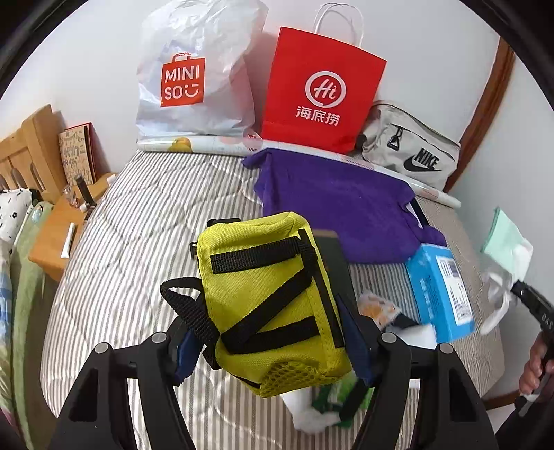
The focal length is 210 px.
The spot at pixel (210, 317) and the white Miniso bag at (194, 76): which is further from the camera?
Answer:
the white Miniso bag at (194, 76)
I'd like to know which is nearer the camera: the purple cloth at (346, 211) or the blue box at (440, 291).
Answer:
the blue box
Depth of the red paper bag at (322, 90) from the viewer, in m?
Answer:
0.34 m
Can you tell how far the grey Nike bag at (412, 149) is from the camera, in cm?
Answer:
41 cm
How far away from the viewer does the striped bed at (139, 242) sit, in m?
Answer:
0.25 m
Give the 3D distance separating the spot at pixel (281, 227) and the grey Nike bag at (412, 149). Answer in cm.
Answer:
51 cm
